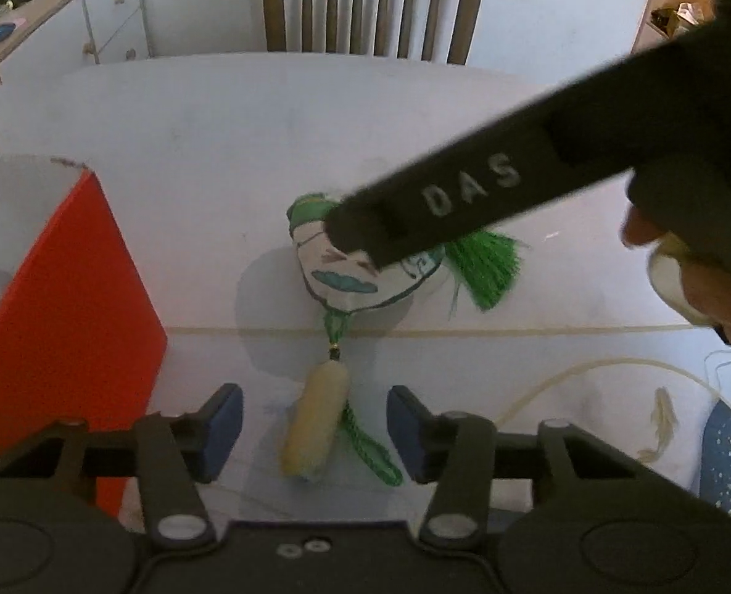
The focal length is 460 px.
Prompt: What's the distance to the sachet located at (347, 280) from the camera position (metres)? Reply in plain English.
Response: It's 0.191 metres away.

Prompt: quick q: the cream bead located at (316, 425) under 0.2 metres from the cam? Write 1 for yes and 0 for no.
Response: 1

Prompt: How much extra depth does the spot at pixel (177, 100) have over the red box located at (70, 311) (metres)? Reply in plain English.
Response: Roughly 0.203 metres.

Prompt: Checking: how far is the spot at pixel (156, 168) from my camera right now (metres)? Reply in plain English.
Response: Somewhere near 0.265 metres.

